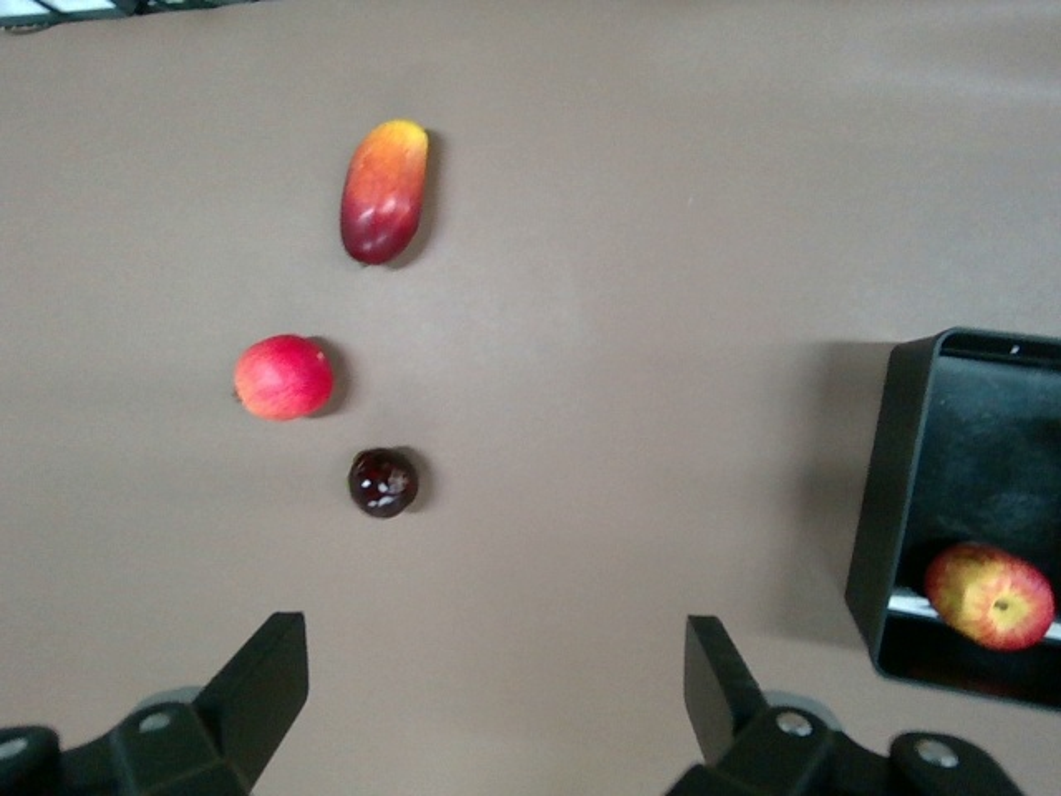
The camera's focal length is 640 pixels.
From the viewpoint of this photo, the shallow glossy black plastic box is 50.4 cm away.
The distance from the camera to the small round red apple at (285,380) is 53.6 cm.
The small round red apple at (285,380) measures 7.9 cm across.
